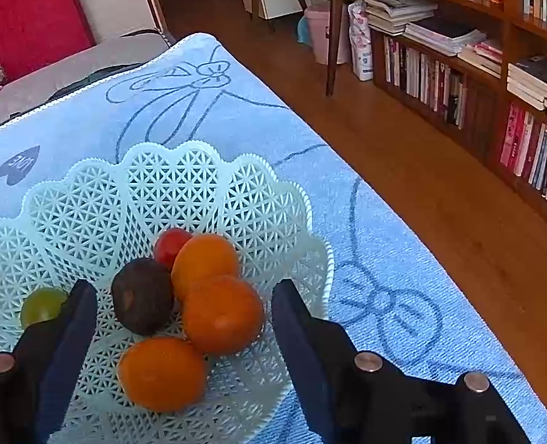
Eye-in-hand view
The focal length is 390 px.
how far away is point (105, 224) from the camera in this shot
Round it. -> 10 inches
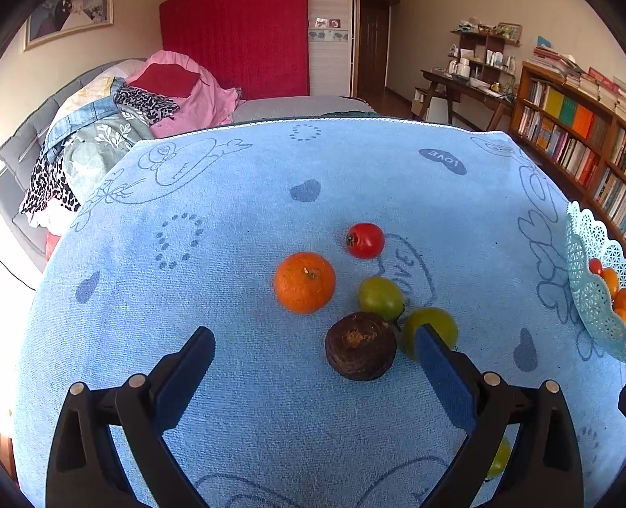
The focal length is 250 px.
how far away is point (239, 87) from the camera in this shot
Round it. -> 92 inches
